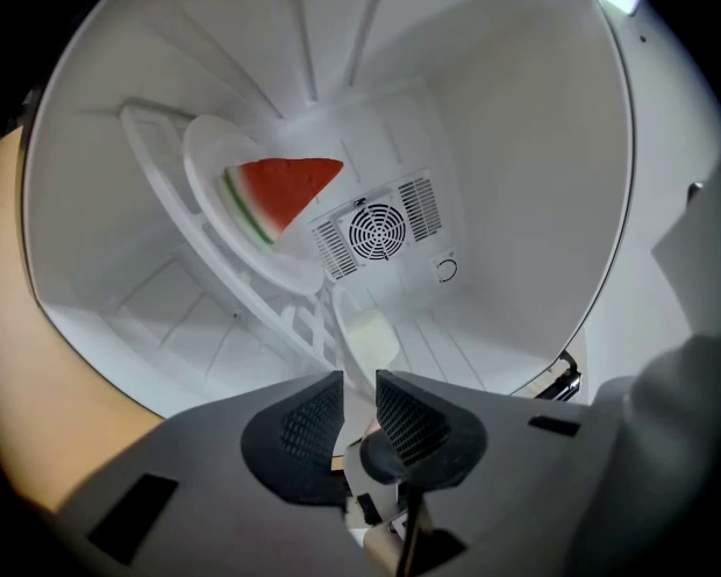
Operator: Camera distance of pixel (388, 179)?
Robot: 20.3 cm from the camera.
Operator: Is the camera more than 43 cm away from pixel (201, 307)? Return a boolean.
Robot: False
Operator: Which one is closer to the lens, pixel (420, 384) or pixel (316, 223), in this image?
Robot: Going with pixel (420, 384).
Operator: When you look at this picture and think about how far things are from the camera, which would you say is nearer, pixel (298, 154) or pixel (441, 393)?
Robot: Pixel (441, 393) is in front.
